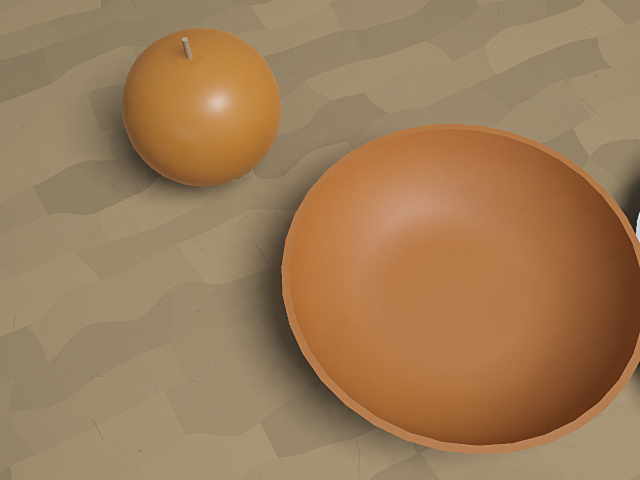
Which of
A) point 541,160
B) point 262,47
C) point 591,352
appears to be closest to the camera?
point 591,352

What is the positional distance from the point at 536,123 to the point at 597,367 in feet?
0.441

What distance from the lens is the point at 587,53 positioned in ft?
1.243

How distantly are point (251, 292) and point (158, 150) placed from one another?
0.073m

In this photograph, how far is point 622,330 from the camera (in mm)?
278

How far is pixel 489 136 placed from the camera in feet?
1.033

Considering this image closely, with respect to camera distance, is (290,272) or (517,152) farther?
(517,152)

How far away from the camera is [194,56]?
0.298 metres

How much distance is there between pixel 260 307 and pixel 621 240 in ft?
0.498

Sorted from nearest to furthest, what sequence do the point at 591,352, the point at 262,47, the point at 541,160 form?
1. the point at 591,352
2. the point at 541,160
3. the point at 262,47

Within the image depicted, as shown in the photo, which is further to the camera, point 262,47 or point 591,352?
point 262,47

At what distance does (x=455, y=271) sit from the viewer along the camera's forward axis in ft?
1.032

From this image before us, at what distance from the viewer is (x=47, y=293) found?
319 mm

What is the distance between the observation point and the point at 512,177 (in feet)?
1.050

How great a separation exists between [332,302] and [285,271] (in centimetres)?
2.9

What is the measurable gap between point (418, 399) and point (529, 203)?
0.102 meters

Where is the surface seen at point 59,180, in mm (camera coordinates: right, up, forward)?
(-126, 29, 348)

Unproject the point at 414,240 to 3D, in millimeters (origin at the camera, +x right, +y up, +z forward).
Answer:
(42, 0, 323)

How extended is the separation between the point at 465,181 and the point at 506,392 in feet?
0.315

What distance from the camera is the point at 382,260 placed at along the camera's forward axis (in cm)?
31.8

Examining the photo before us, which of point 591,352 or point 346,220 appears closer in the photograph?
point 591,352

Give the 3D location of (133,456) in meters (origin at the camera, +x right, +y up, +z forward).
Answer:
(-0.073, -0.085, 0.284)

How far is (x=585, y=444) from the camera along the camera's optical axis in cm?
28.1
